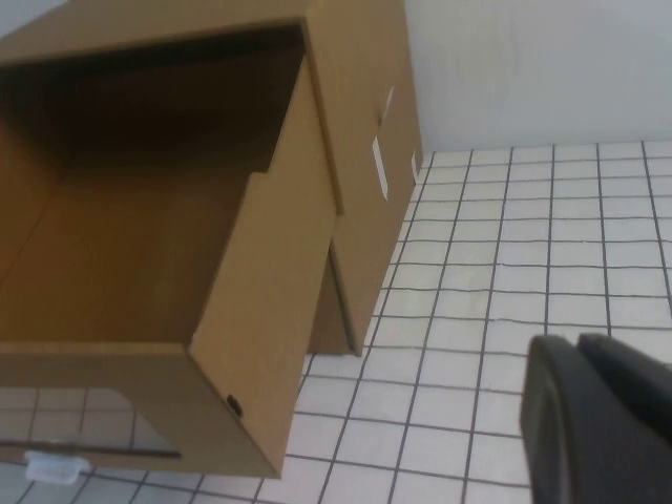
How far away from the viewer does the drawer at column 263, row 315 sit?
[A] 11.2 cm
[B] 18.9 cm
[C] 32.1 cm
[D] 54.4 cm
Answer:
[C]
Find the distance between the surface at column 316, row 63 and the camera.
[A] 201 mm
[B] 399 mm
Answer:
[B]
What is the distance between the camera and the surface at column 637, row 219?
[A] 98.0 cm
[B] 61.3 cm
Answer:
[B]
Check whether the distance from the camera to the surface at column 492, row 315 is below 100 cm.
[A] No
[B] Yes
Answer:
[B]
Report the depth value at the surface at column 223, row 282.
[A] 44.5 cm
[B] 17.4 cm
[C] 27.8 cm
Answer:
[C]
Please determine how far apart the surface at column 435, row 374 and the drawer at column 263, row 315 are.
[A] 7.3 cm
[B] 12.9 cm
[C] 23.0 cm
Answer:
[C]
